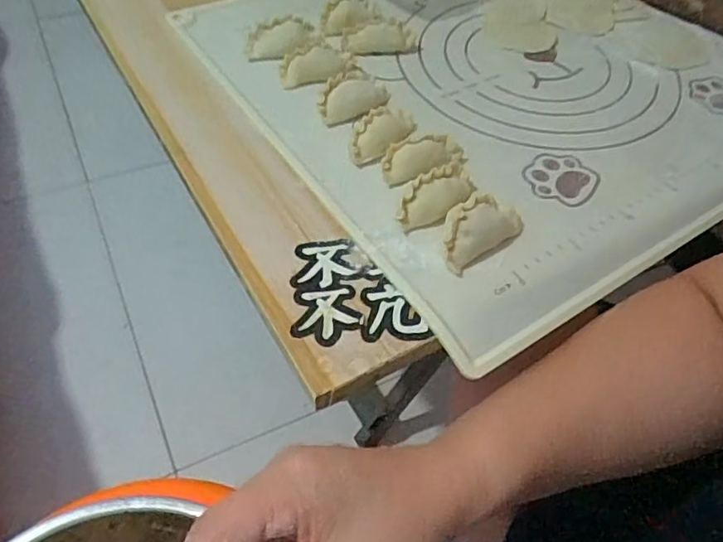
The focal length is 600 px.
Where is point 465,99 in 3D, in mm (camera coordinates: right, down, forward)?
(80, -131, 456)

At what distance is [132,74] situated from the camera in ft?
1.499

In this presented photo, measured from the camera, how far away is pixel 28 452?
815 mm

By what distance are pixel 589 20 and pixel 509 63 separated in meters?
0.108

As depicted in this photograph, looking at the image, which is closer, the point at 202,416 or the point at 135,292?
the point at 202,416

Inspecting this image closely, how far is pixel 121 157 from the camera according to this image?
45.13 inches

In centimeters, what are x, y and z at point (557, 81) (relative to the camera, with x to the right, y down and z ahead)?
(15.8, -15.3, 47.7)

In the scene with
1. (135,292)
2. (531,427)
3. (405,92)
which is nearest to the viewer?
(531,427)

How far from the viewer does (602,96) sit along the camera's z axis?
464 mm

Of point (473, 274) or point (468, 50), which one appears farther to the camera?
point (468, 50)

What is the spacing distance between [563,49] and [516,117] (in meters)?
0.111

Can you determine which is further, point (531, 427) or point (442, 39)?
point (442, 39)

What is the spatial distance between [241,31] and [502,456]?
39.3 centimetres

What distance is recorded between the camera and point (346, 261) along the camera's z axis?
1.154 ft

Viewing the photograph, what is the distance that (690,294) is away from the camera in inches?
13.18

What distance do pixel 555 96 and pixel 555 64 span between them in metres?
0.045

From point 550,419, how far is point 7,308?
870 mm

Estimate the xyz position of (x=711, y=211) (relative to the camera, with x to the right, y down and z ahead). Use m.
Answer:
(0.235, -0.040, 0.390)

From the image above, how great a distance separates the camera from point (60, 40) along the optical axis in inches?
57.69

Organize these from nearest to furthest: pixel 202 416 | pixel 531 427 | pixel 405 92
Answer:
pixel 531 427, pixel 405 92, pixel 202 416

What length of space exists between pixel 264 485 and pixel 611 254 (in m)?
0.244

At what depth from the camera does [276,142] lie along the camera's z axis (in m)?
0.418

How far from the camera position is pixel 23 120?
46.39 inches
